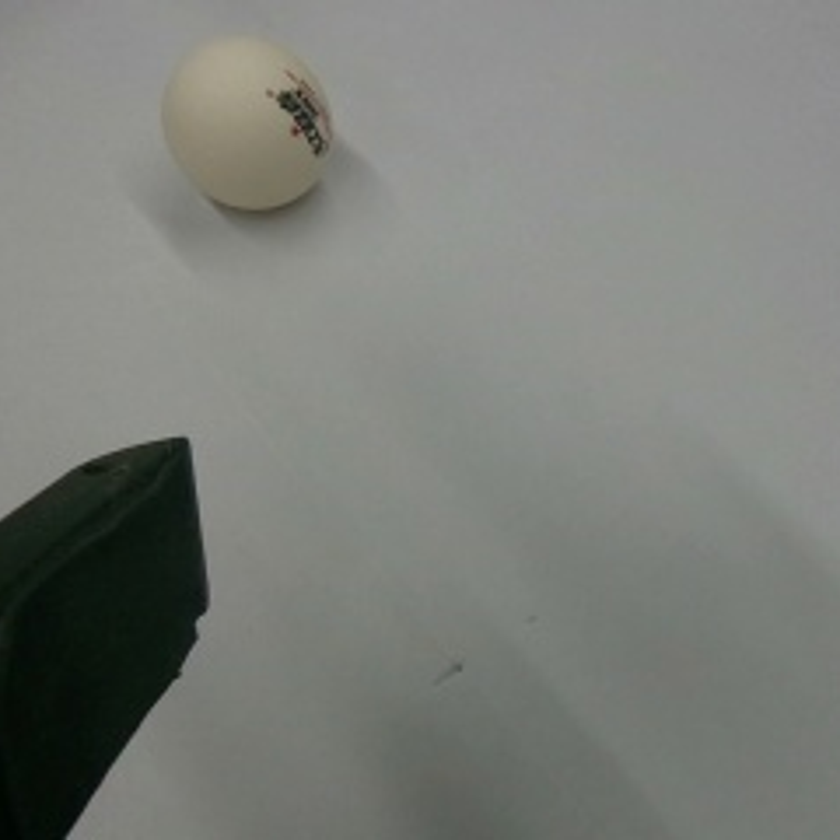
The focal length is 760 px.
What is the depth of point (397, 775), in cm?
13.6
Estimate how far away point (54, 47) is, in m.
0.218
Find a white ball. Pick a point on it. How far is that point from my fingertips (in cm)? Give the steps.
Where the fingertips would meet: at (566, 463), depth: about 11.2 cm
White ball: at (246, 117), depth: about 16.9 cm
Forward = object depth - fingertip depth = 16.9 - 11.2 = 5.7 cm
Right of the fingertips: about -6.7 cm
Down from the fingertips: about -7.4 cm
Distance = sqrt(forward^2 + right^2 + down^2) = sqrt(5.7^2 + (-6.7)^2 + (-7.4)^2) = 11.5 cm
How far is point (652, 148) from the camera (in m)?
0.228
